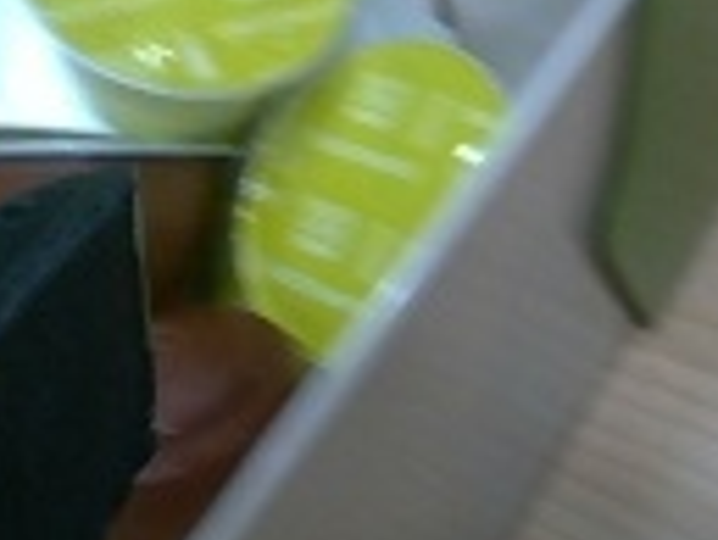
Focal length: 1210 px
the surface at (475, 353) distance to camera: 16.9 cm
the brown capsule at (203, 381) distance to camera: 17.0 cm
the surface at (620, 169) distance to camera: 19.1 cm
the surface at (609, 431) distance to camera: 25.1 cm
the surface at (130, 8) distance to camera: 18.8 cm
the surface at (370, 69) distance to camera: 19.4 cm
